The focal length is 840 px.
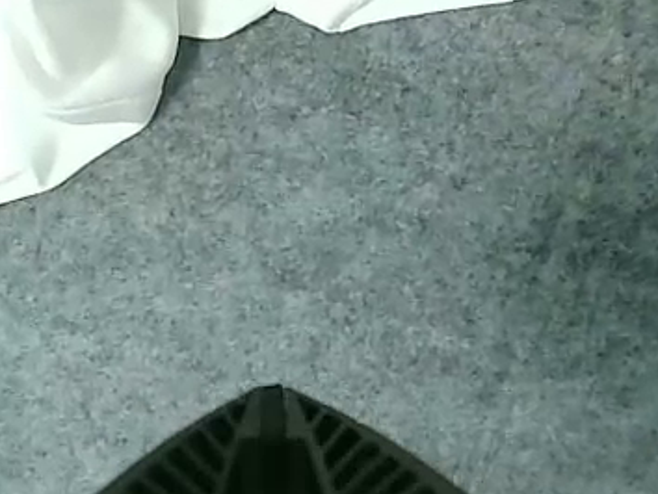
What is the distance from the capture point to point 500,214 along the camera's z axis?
0.232 meters

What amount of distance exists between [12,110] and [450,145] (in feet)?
0.397

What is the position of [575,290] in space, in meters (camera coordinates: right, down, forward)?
(0.067, 0.012, 0.228)

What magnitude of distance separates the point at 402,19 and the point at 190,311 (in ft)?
0.338

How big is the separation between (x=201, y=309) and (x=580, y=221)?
0.359 feet

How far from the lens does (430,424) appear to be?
233mm

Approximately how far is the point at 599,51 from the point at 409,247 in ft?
0.241

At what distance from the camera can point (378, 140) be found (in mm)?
237

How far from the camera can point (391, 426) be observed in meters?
0.235

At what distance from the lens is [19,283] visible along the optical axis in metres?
0.252

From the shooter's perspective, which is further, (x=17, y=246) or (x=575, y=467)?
(x=17, y=246)

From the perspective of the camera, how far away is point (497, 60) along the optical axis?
23.3 centimetres

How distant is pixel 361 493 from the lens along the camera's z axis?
103 millimetres

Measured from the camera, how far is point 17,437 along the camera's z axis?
0.821 ft

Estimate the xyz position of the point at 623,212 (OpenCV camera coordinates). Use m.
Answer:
(0.079, -0.009, 0.227)

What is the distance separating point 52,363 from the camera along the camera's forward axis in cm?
24.9

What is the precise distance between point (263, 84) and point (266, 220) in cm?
3.9

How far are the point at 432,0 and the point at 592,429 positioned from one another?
0.410 feet

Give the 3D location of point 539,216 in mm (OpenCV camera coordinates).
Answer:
(58, -8, 230)

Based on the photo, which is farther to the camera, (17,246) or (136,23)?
(17,246)
